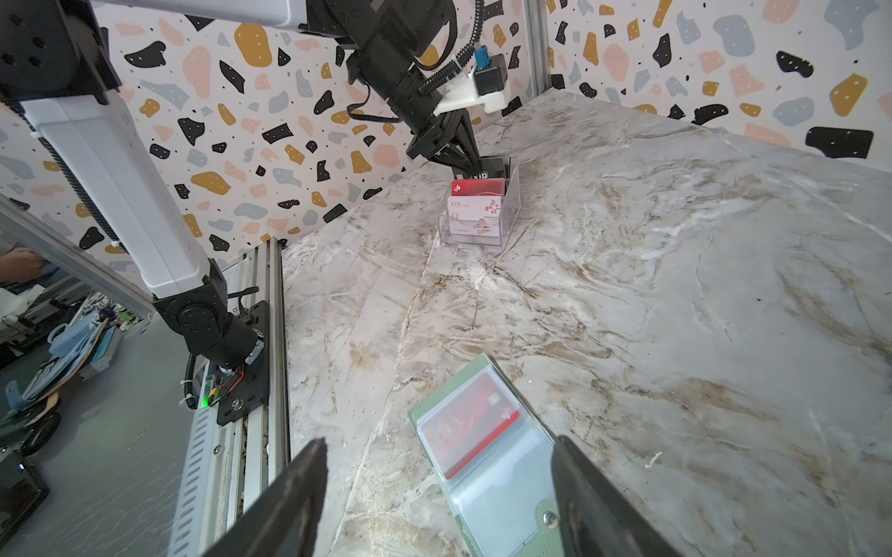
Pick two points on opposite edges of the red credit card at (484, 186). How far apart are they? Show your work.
Real size ≈ 8.3 cm
Edges: (451, 187), (504, 186)
Apparent size = √((504 − 451)² + (187 − 186)²) = 53 px
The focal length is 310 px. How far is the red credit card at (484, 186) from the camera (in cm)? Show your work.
Depth = focal length × real size / apparent size = 310 × 8.3 / 53 = 48.5 cm
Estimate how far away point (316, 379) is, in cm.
40.9
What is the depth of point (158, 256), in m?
0.34
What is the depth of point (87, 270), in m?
0.57
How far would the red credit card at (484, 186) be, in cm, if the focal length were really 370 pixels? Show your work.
Depth = focal length × real size / apparent size = 370 × 8.3 / 53 = 57.9 cm
